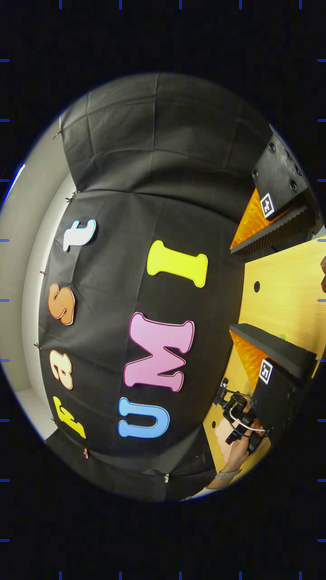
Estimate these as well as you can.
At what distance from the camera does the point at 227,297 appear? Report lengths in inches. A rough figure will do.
I'd say 26 inches.
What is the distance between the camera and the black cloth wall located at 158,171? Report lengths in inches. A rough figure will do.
Depth: 19 inches.
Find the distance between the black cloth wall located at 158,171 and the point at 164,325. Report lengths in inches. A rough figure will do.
Somewhere around 27 inches.
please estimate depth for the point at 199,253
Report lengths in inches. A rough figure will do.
Its depth is about 25 inches.
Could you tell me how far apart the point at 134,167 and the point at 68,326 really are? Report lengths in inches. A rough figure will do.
My estimate is 33 inches.
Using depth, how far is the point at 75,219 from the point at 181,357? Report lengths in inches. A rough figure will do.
~38 inches
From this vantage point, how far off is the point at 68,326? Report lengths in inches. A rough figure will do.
It's roughly 21 inches from the lens.
